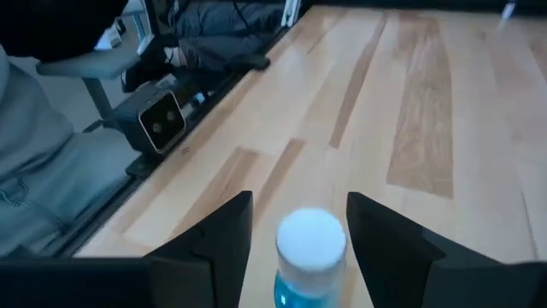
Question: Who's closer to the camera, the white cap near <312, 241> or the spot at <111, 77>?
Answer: the white cap near <312, 241>

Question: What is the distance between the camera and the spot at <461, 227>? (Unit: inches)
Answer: 7.0 in

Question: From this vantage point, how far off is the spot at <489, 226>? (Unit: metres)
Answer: 0.176 m

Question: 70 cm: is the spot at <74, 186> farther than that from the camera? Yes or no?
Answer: no

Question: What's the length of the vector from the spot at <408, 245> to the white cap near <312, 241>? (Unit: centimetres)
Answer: 2.8 cm

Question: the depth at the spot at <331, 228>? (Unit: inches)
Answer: 3.4 in

